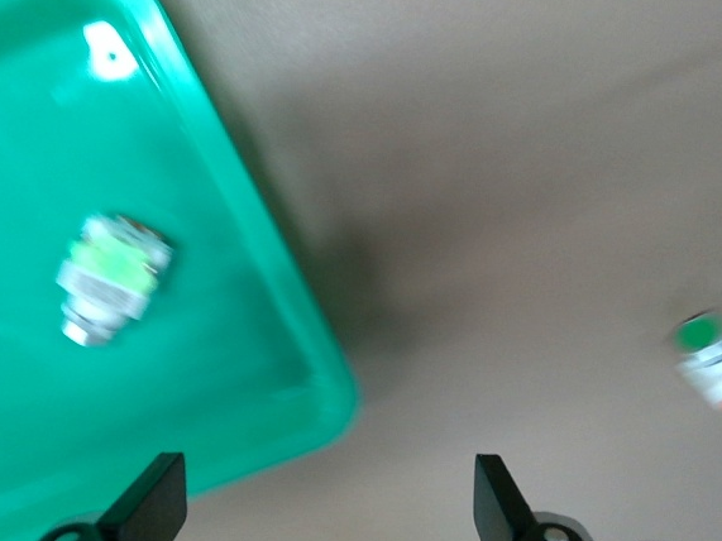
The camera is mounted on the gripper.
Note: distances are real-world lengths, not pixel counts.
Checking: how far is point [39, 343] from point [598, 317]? Estimated: 330 mm.
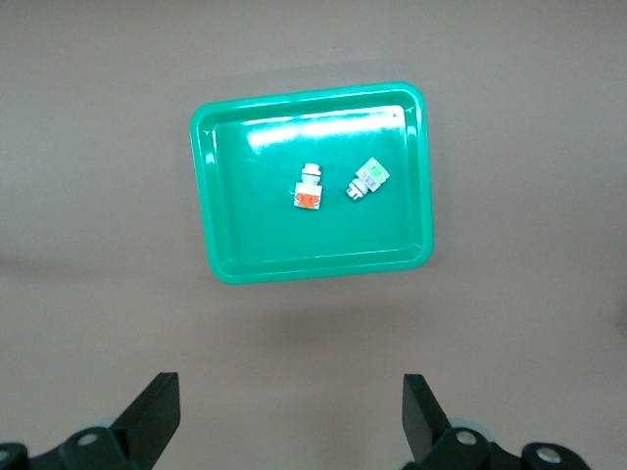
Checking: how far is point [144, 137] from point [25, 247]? Estimated: 267 mm.
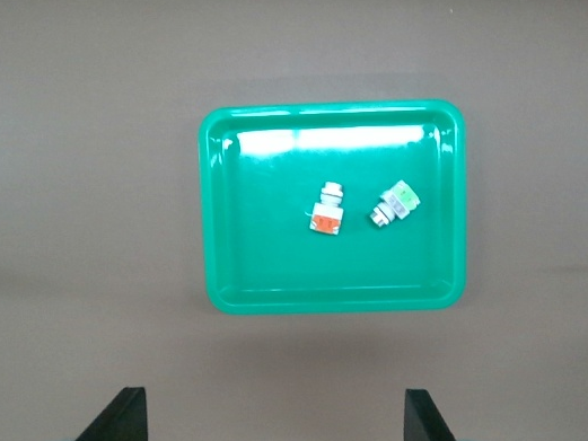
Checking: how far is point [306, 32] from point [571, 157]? Estimated: 379 mm.
